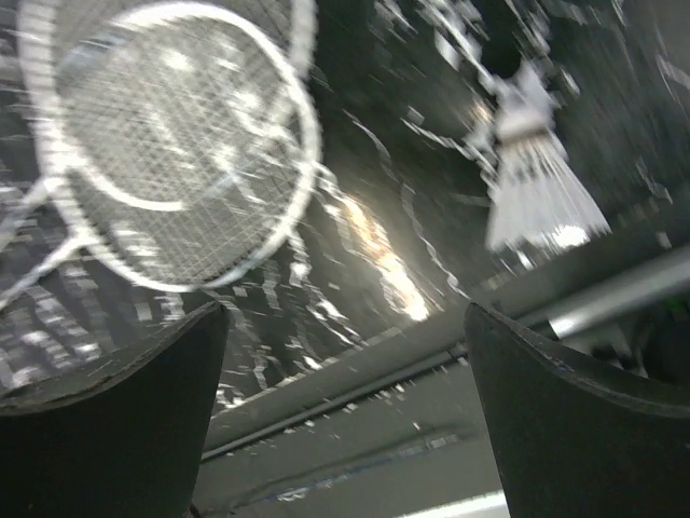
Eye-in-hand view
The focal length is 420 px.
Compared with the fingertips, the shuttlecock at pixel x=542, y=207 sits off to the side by 123 millimeters to the right.
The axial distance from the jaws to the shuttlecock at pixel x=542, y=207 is 113 millimeters.
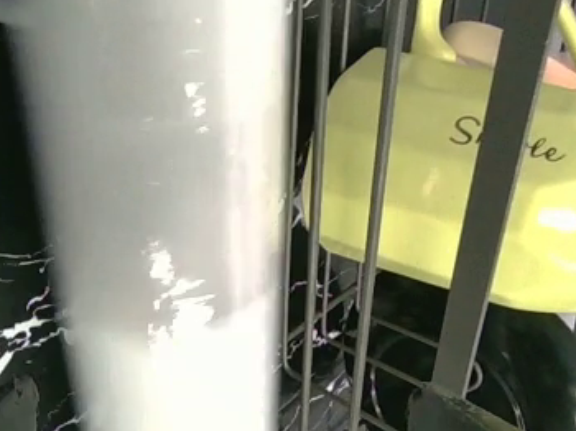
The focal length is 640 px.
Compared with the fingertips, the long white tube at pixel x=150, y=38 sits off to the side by 16 millimeters to the left.
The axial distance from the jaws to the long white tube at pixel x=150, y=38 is 60 millimeters.
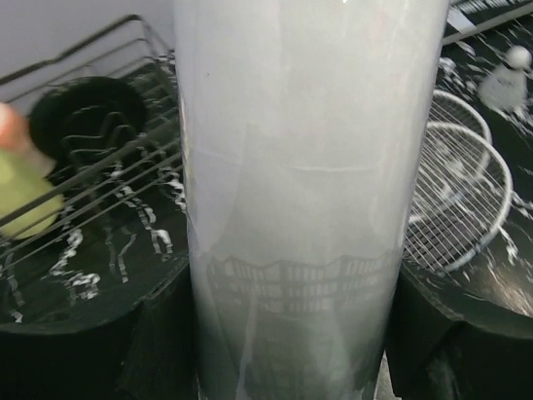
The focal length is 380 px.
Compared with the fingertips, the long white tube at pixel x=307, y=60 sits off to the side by 4 millimeters to the right.
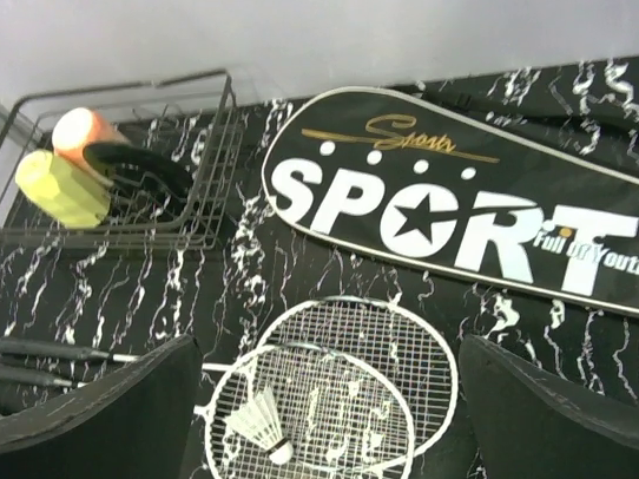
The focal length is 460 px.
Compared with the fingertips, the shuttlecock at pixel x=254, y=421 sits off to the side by 85 millimeters to the left.
